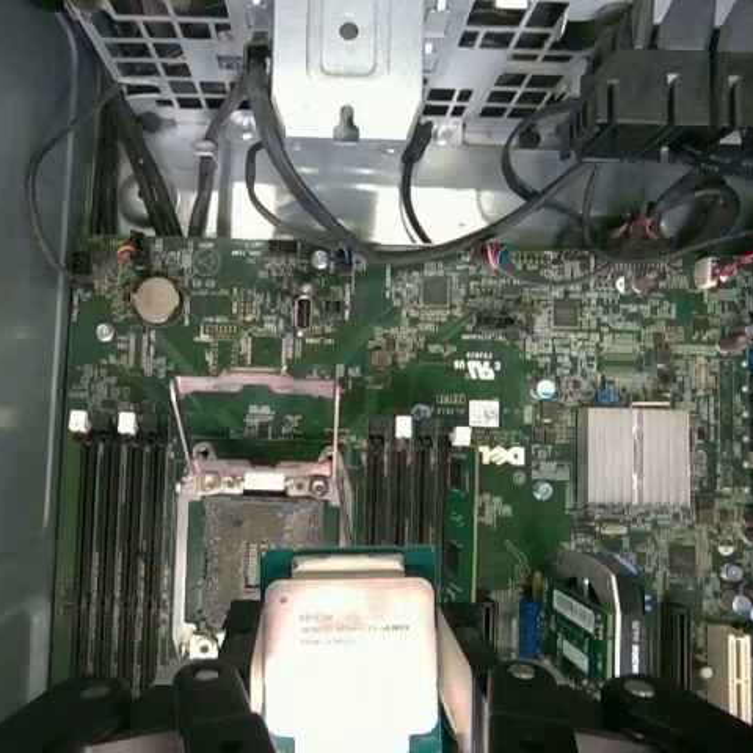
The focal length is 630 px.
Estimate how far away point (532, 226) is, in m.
0.289
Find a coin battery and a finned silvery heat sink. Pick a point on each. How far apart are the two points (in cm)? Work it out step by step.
Coin battery: pixel (154, 300), depth: about 27.2 cm
Finned silvery heat sink: pixel (636, 455), depth: about 26.0 cm
Difference in the image plane: about 21.5 cm
Depth difference = 27.2 - 26.0 = 1.2 cm
Distance = sqrt(difference in the image plane^2 + depth difference^2) = sqrt(21.5^2 + 1.2^2) = 21.5 cm
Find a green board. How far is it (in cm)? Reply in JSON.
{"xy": [538, 336], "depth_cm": 27.5}
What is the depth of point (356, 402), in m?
0.274
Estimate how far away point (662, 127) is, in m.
0.207
